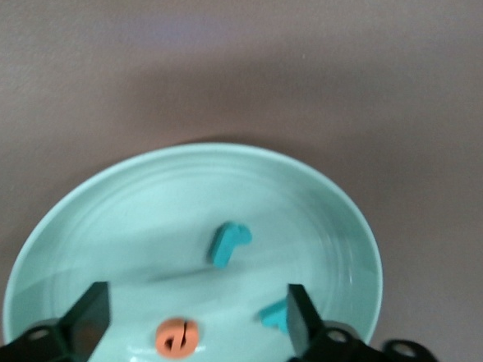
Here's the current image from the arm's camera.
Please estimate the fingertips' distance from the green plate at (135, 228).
About 4.8 cm from the green plate at (135, 228).
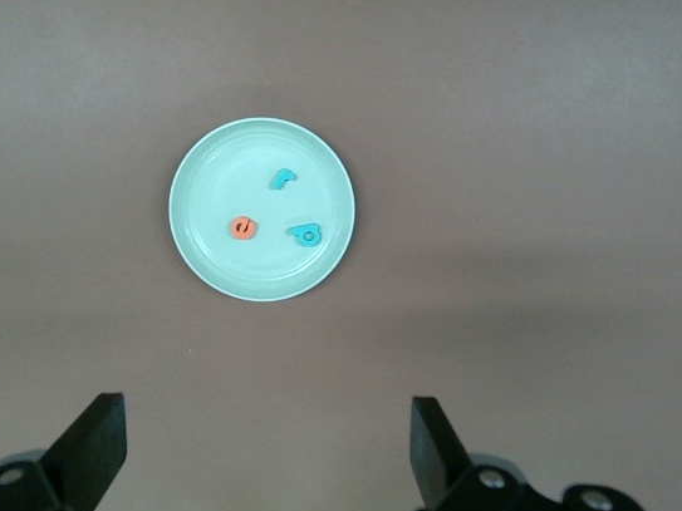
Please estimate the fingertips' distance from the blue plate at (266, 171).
About 39.1 cm from the blue plate at (266, 171).
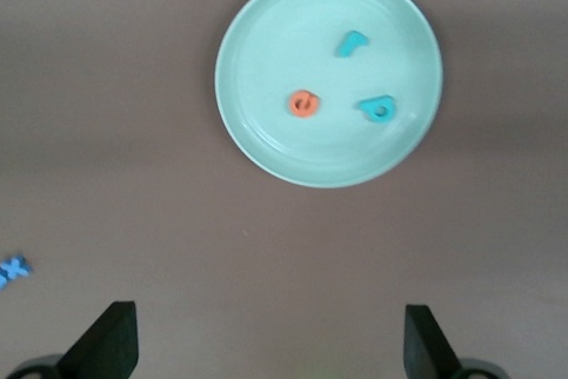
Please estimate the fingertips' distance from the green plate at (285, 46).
About 28.6 cm from the green plate at (285, 46).
